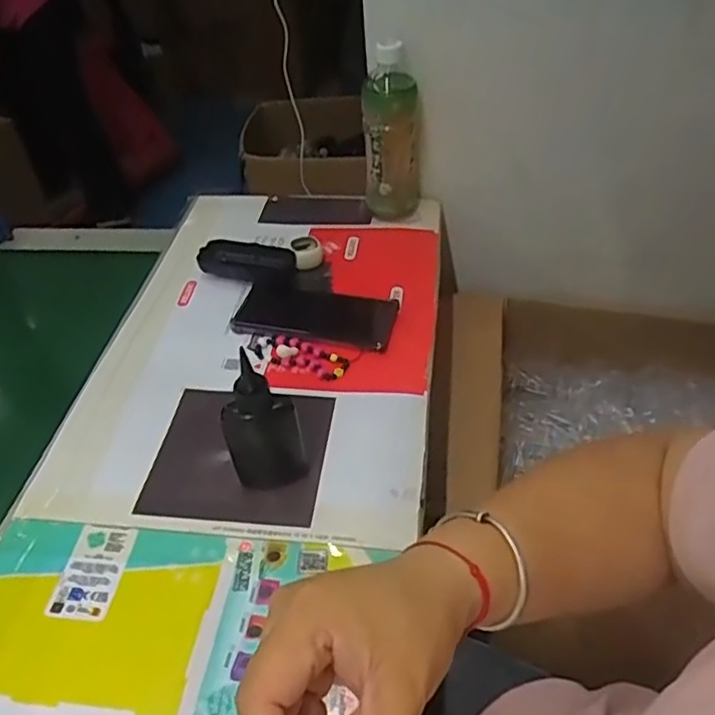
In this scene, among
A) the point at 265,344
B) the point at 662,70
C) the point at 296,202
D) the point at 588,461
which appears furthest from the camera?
the point at 296,202

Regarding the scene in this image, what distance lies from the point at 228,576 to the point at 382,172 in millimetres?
494

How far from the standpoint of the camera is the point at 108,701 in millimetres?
423

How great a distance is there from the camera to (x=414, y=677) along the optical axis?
256 millimetres

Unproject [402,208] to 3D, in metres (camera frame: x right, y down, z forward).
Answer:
(0.055, -0.181, 0.785)

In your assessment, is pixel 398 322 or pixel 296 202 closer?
pixel 398 322

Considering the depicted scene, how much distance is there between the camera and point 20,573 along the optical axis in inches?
19.04

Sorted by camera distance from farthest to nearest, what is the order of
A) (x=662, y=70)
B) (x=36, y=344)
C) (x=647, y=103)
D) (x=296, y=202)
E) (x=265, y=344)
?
(x=36, y=344)
(x=296, y=202)
(x=265, y=344)
(x=647, y=103)
(x=662, y=70)

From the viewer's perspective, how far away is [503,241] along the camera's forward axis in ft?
2.745

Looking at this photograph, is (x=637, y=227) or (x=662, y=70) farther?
(x=637, y=227)

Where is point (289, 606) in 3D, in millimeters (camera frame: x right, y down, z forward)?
(-27, 98, 253)

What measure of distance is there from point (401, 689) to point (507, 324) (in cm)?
65.7

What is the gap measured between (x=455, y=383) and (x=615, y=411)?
0.718 feet

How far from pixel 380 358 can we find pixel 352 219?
0.263m

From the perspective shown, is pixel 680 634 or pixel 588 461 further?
pixel 680 634

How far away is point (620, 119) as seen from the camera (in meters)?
0.576

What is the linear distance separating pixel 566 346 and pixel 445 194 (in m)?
0.285

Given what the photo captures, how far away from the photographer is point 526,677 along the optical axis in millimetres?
572

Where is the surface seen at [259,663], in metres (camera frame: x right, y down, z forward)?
(-0.037, 0.115, 0.244)

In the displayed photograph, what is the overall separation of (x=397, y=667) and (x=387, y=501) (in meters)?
0.281

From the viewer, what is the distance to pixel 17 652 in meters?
0.447

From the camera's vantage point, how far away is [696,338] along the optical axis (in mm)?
860

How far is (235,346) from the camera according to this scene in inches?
26.32
